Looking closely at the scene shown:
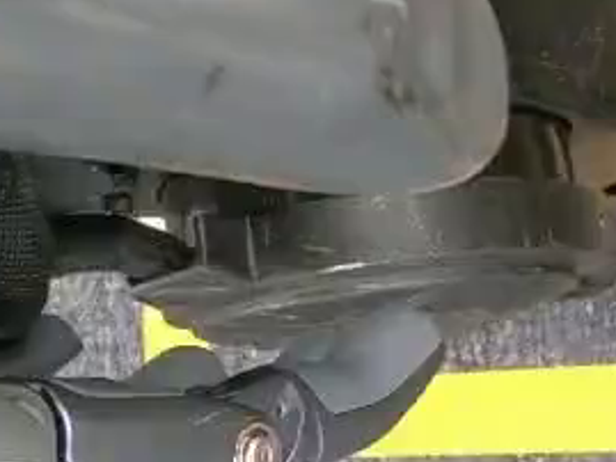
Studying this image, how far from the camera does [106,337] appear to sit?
83.5cm

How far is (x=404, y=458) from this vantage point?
0.766 m

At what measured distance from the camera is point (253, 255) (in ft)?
0.745

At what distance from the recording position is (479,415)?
75.4 cm
